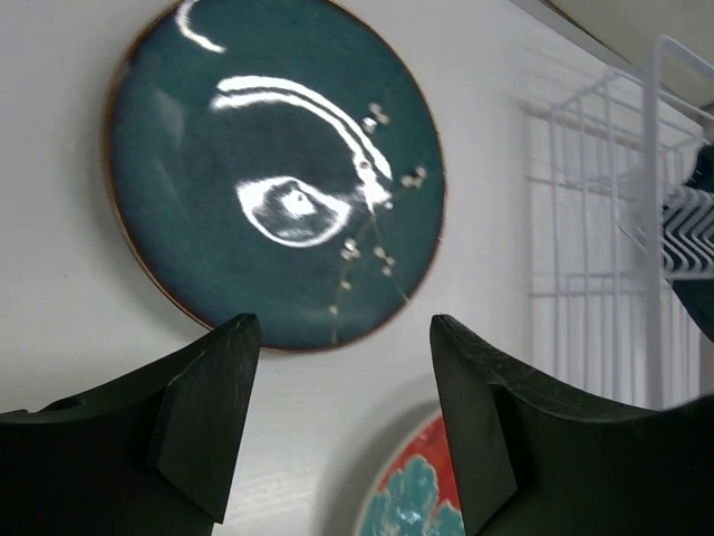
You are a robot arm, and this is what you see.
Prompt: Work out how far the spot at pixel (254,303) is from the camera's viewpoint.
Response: Its depth is about 9.7 inches.

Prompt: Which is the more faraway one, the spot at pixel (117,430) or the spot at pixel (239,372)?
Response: It would be the spot at pixel (239,372).

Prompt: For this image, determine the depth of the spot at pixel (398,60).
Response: It's 11.4 inches away.

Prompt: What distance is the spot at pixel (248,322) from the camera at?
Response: I'd say 5.5 inches.

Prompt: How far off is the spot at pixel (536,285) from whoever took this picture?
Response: Looks like 16.3 inches.

